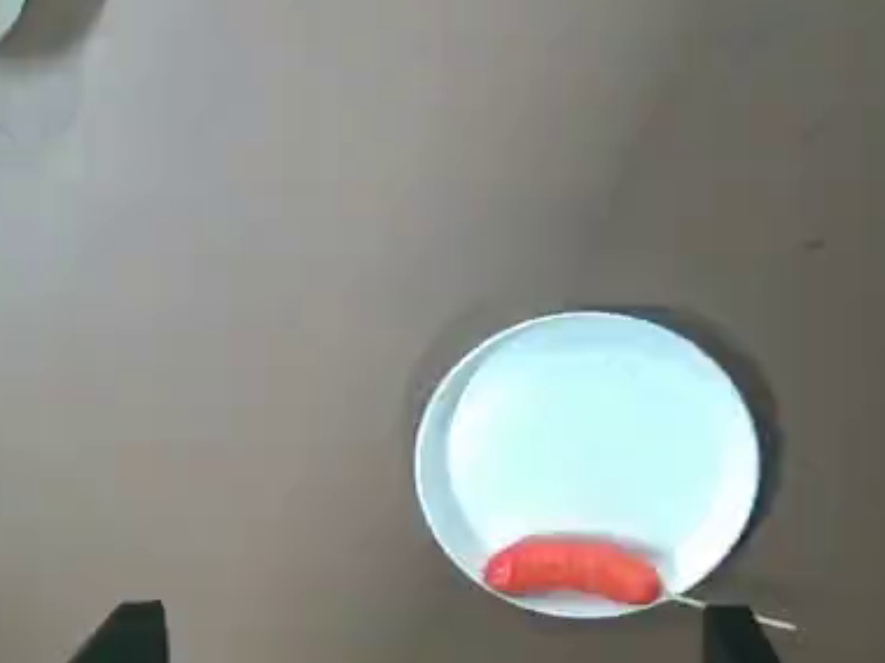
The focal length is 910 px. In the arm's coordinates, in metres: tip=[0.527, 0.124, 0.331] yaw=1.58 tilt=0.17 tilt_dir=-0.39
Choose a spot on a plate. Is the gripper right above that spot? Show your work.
Plate: at (591, 430)
Going straight down, the gripper lands at: (520, 229)
Gap right in the image ≈ 0.040 m
Gap up in the image ≈ -0.111 m
Image right, in the arm's axes = (cos(yaw), sin(yaw)) = (cos(1.58), sin(1.58)) = (-0.009, 1.000)
Image up, in the arm's axes = (-sin(yaw), cos(yaw)) = (-1.000, -0.009)
Move = gap right × image right + gap up × image up = 0.040 × (-0.009, 1.000) + (-0.111) × (-1.000, -0.009) = (0.111, 0.041) m
Target = tip + move = (0.527, 0.124) + (0.111, 0.041) = (0.638, 0.165) m
Length of the move = √(0.111² + 0.041²) = 0.118 m
Lined up (within 0.02 m)? 0.118 ≥ 0.02, so no
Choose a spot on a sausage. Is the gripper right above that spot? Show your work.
Sausage: at (573, 570)
Going straight down, the gripper lands at: (520, 229)
Gap right in the image ≈ 0.030 m
Gap up in the image ≈ -0.185 m
Image right, in the arm's axes = (cos(yaw), sin(yaw)) = (cos(1.58), sin(1.58)) = (-0.009, 1.000)
Image up, in the arm's axes = (-sin(yaw), cos(yaw)) = (-1.000, -0.009)
Move = gap right × image right + gap up × image up = 0.030 × (-0.009, 1.000) + (-0.185) × (-1.000, -0.009) = (0.185, 0.032) m
Target = tip + move = (0.527, 0.124) + (0.185, 0.032) = (0.712, 0.156) m
Length of the move = √(0.185² + 0.032²) = 0.188 m
Lined up (within 0.02 m)? 0.188 ≥ 0.02, so no
